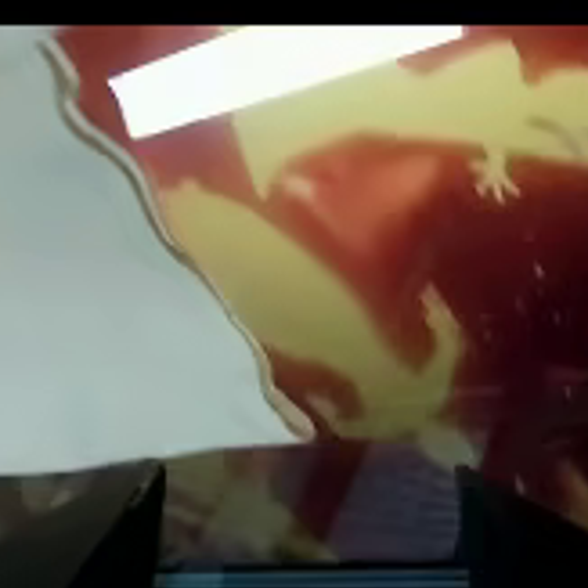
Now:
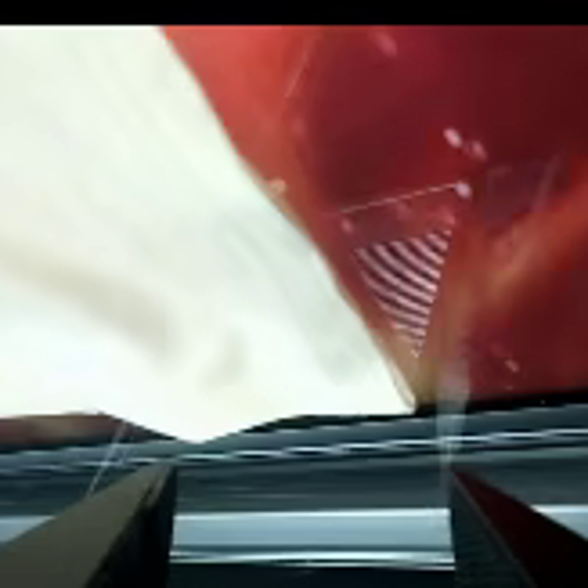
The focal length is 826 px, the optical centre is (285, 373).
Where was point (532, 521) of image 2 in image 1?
on the gripper
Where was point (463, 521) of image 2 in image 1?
on the gripper
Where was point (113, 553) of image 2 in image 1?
on the gripper
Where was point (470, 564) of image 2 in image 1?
on the gripper
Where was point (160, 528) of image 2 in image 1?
on the gripper
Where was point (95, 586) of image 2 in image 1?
on the gripper
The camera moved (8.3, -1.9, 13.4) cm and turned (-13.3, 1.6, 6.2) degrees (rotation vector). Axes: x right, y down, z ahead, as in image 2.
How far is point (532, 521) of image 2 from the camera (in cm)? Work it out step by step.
In image 1: it moves with the camera, so can't triangulate
Depth by eye ≈ 13.4 cm
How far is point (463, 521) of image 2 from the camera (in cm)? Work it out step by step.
In image 1: it moves with the camera, so can't triangulate
Depth by eye ≈ 15.1 cm
